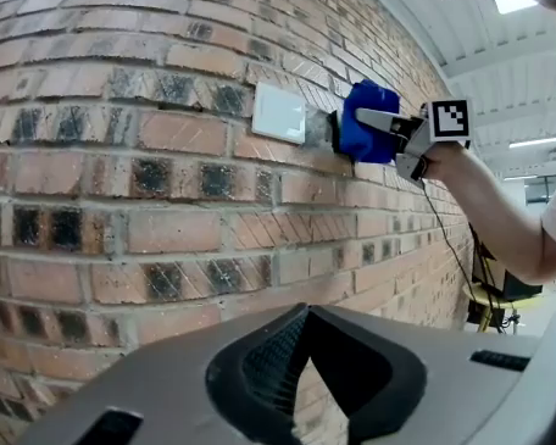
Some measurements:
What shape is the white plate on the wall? The white plate is roughly square.
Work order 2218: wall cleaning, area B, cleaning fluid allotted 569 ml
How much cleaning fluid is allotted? 569 ml
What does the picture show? A person's arm holds a gripper device with a black-and-white marker, pressing a blue cloth against a brick wall beside a white plate, with another gripper's dark fingers in the foreground.
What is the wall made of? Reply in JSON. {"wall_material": "brick"}
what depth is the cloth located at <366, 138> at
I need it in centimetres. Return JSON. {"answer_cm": 27.5}
